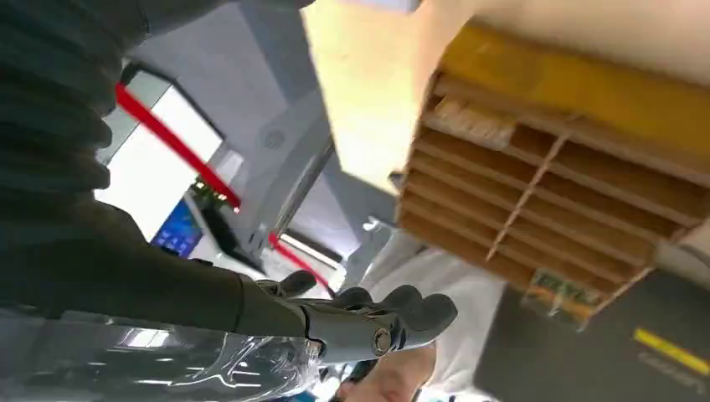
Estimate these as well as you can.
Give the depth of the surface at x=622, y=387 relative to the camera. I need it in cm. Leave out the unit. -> 36
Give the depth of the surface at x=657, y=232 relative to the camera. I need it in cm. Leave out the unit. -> 26
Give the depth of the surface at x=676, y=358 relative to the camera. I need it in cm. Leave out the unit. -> 38
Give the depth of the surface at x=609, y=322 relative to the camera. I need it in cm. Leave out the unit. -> 39
